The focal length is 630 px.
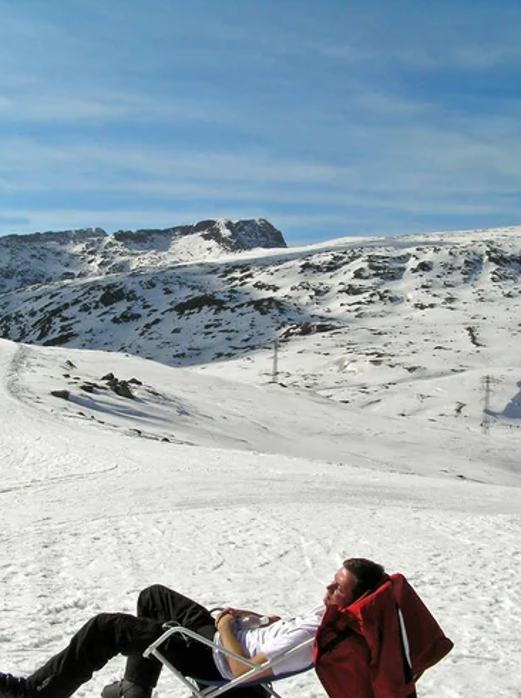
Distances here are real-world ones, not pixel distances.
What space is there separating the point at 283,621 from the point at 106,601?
3.84 meters

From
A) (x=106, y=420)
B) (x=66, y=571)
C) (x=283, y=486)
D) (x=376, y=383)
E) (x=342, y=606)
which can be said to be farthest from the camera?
(x=376, y=383)

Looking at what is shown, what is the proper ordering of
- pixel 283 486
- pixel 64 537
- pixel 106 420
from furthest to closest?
pixel 106 420, pixel 283 486, pixel 64 537

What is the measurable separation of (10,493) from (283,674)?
11394 mm

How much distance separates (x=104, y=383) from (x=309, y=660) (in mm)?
32873

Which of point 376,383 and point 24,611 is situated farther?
point 376,383

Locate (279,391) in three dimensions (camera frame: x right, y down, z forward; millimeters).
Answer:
(1419, 3130, 46452)

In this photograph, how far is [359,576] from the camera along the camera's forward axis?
13.8 feet

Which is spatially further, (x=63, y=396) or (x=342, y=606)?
(x=63, y=396)

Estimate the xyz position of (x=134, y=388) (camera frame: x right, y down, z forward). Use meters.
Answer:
(-7.52, 2.37, 37.82)

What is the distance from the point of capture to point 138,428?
28.0 m

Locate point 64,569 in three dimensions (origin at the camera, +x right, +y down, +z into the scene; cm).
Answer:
(-279, 314, 892)

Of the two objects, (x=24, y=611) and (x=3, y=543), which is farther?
(x=3, y=543)

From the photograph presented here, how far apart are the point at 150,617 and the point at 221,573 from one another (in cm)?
423

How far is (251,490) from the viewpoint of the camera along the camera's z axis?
1590 centimetres

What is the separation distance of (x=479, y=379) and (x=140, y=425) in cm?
5302

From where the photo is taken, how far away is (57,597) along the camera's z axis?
7.61m

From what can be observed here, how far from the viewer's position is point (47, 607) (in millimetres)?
7204

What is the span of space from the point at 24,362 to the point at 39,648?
36.0m

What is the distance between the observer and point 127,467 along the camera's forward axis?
17.7 metres

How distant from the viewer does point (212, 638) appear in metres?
4.68

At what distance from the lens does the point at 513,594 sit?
8.84 m

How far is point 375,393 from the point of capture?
68448mm
